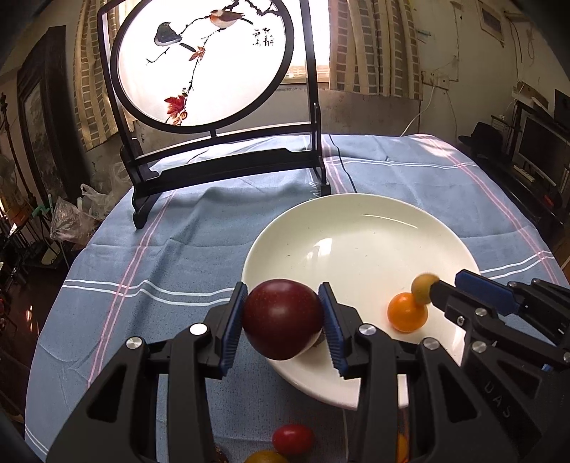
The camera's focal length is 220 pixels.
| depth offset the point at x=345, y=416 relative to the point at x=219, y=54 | -11.4 cm |
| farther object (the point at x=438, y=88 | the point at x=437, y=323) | the point at x=438, y=88 |
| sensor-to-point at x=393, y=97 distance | 81.5 cm |
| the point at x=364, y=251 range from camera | 24.5 cm |
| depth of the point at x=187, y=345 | 6.6 cm |
